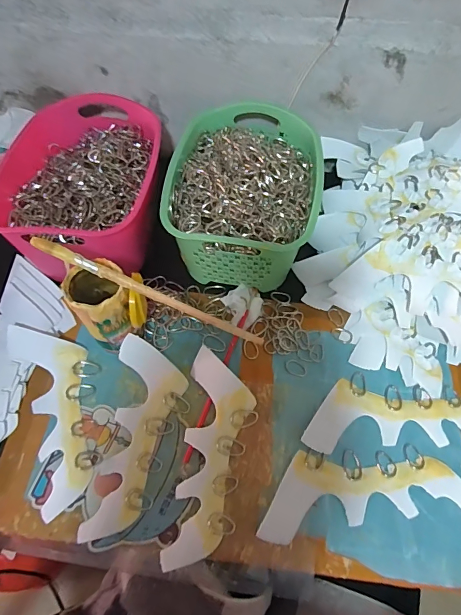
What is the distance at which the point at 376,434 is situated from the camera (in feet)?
1.514

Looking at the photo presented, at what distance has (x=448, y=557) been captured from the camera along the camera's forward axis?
40.1 cm

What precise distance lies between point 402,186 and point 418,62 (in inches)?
6.34

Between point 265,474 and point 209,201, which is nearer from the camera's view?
point 265,474

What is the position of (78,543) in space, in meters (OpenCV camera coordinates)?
(-0.155, 0.240, 0.403)

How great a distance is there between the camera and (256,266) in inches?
19.74

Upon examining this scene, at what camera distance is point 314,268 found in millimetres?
559

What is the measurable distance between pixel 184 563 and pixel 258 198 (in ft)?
1.394

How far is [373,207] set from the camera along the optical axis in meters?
0.553

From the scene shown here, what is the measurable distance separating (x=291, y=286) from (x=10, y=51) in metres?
0.543

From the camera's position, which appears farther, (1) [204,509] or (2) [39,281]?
(2) [39,281]

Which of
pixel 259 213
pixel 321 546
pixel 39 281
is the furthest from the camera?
pixel 39 281

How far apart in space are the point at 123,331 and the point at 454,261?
0.417m

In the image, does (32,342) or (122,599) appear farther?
(32,342)

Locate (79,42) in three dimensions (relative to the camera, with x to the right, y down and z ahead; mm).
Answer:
(-212, -373, 557)

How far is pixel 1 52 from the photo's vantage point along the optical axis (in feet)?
1.951

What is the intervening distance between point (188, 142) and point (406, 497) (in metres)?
0.531

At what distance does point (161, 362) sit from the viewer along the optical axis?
0.496 meters

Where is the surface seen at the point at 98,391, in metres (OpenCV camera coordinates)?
(-0.165, 0.105, 0.494)

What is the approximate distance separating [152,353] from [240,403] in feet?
0.425

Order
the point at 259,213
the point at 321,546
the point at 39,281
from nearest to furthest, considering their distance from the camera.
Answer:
the point at 321,546 → the point at 259,213 → the point at 39,281

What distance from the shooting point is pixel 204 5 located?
50.5cm

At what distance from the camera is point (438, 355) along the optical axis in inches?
20.11
